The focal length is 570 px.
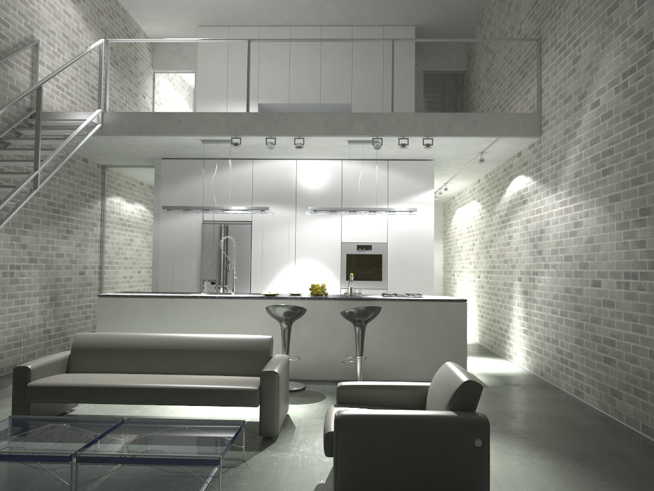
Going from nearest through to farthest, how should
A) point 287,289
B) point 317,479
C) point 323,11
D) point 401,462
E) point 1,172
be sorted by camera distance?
point 401,462 < point 317,479 < point 1,172 < point 287,289 < point 323,11

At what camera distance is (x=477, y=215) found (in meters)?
10.5

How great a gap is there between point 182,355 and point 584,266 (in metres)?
4.03

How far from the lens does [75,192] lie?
27.9 feet

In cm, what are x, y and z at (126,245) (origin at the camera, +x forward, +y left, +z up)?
(938, 332, 1)

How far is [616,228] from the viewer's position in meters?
5.08

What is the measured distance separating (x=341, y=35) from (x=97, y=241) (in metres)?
5.89

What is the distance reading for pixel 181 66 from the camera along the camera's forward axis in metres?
11.8

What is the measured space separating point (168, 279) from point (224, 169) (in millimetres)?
1893

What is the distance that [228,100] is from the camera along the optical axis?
35.9ft

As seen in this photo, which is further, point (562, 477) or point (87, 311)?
point (87, 311)

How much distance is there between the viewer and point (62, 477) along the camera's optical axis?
3.53m

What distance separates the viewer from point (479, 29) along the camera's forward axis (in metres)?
10.5

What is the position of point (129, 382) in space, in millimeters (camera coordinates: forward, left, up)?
(4391, 1532, -1062)

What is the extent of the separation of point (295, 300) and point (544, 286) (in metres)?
3.04

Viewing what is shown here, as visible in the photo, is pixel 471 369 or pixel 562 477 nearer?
pixel 562 477

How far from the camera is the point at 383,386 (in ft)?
12.6

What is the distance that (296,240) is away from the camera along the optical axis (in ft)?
28.3

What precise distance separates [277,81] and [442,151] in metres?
4.26

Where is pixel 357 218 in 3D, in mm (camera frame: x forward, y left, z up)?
(8619, -462, 413)

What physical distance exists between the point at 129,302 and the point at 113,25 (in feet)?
18.3

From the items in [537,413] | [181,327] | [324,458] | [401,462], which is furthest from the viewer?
[181,327]

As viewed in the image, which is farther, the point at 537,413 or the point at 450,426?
the point at 537,413
